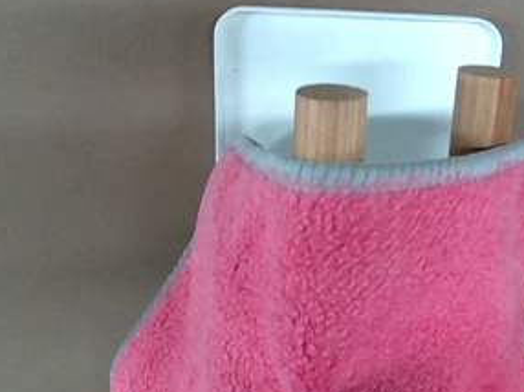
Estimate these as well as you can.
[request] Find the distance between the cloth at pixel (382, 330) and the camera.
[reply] It's 15.9 cm away.
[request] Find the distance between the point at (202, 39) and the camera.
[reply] It's 26.3 cm away.
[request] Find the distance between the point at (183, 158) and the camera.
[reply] It's 28.1 cm away.
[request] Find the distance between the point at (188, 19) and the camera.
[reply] It's 26.1 cm away.
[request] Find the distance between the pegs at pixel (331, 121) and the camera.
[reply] It's 14.2 cm away.
